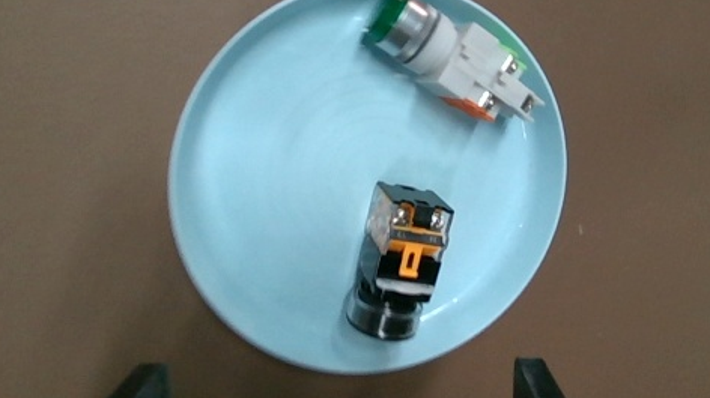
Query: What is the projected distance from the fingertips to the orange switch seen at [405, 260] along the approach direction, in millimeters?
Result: It's 89 mm.
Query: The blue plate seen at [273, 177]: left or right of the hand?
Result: I'd say left.
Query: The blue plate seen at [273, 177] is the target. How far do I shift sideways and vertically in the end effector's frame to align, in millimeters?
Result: The gripper should go 40 mm left and 42 mm up.
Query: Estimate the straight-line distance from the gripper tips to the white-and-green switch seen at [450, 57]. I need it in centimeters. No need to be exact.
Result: Roughly 14 cm.
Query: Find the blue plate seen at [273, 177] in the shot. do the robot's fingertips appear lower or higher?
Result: The robot's fingertips are lower in the shot.
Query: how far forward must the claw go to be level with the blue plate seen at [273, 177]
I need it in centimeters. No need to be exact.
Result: 11 cm from the fingertips.
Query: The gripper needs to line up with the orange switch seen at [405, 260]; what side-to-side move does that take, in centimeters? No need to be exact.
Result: Around 2 cm right.
